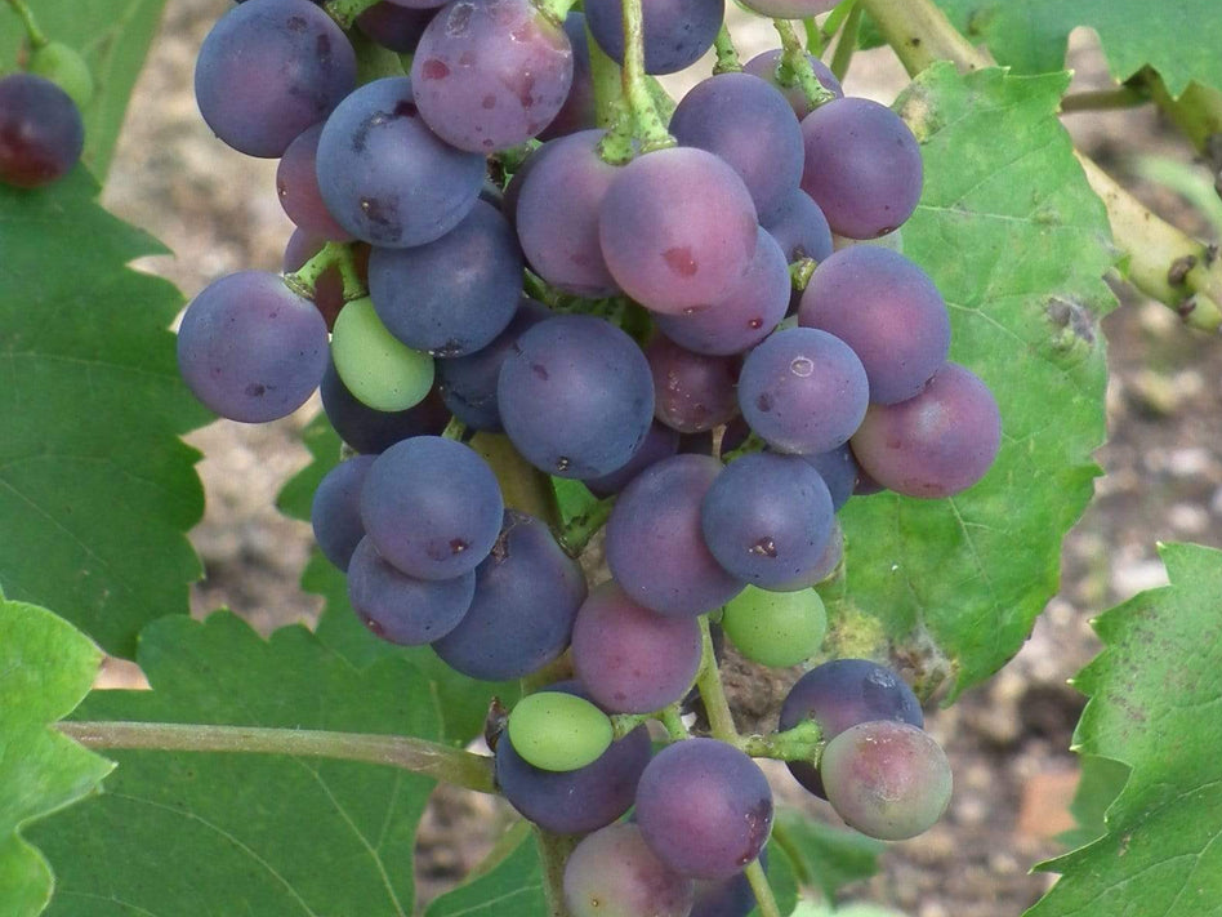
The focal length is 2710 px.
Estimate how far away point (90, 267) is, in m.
0.387
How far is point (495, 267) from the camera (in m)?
0.255
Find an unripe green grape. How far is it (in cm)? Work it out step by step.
Pixel: (558, 731)
Opposite edges: (511, 724), (611, 738)
Apparent size = √((611 - 511)² + (738 - 724)²) = 101 px
Real size ≈ 1.0 cm
Depth = focal length · real size / apparent size = 2710 · 1.0 / 101 = 26.8 cm
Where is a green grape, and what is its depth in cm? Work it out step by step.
Pixel: (378, 360)
Opposite edges: (339, 314), (415, 404)
Apparent size = √((415 - 339)² + (404 - 314)²) = 118 px
Real size ≈ 1.1 cm
Depth = focal length · real size / apparent size = 2710 · 1.1 / 118 = 25.3 cm
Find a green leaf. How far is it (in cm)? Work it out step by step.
Pixel: (1021, 350)
Opposite edges: (960, 688), (1026, 80)
Apparent size = √((1026 - 960)² + (688 - 80)²) = 612 px
Real size ≈ 7.8 cm
Depth = focal length · real size / apparent size = 2710 · 7.8 / 612 = 34.5 cm
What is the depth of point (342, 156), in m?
0.248
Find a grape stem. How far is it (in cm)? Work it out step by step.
Pixel: (286, 746)
Opposite edges: (54, 724), (490, 764)
Apparent size = √((490 - 54)² + (764 - 724)²) = 438 px
Real size ≈ 4.8 cm
Depth = focal length · real size / apparent size = 2710 · 4.8 / 438 = 29.7 cm
